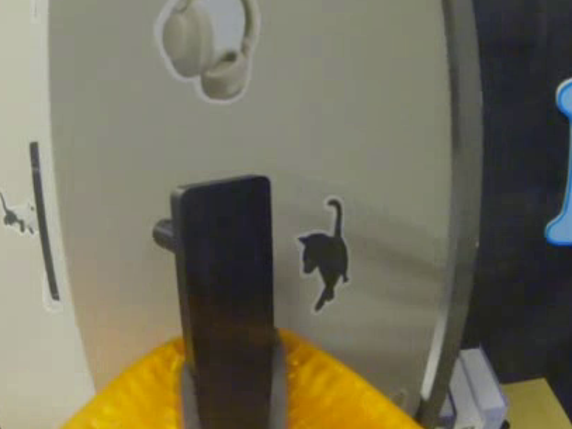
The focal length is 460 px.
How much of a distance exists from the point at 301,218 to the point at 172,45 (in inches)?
3.16

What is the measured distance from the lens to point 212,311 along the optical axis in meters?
0.120

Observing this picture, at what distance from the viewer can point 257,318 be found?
0.130 meters

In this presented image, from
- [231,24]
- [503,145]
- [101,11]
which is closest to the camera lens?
[101,11]

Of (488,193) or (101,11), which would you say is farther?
(488,193)

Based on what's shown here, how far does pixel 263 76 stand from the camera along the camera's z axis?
0.473 feet

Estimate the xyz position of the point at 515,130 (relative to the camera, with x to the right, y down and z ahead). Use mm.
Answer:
(344, -127, 598)

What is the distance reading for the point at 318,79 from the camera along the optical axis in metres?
0.153

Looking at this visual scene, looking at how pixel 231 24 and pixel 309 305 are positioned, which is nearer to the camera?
pixel 231 24

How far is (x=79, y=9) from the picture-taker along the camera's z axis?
0.111 m

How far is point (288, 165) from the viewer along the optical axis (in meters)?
0.154

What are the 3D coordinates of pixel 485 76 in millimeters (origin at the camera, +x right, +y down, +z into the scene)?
(295, -213, 580)

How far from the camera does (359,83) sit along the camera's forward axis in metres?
0.161

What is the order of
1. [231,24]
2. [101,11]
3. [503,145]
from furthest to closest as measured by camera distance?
1. [503,145]
2. [231,24]
3. [101,11]

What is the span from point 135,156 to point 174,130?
16 millimetres

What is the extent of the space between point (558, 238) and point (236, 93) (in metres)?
0.686

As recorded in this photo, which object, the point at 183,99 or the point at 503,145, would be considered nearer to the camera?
the point at 183,99

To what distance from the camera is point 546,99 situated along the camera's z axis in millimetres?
571

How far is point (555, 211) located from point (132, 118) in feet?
2.266

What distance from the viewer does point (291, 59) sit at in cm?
14.8

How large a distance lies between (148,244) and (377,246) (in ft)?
0.287

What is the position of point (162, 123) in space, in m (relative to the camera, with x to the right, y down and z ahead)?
(-0.038, -0.032, 0.133)

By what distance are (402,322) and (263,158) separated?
102 mm
